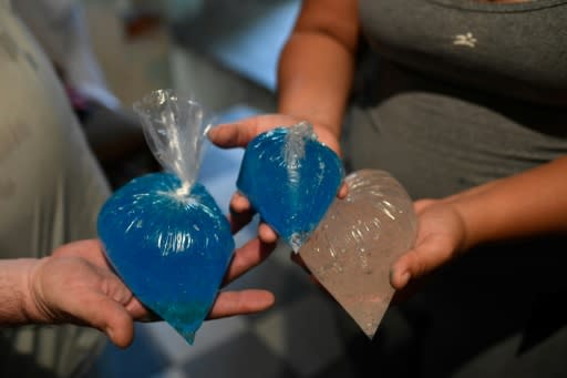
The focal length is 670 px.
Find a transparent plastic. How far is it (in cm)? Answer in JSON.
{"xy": [168, 221], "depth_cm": 48.7}
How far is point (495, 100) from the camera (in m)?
0.527
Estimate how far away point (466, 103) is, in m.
0.536
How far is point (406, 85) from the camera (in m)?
0.571
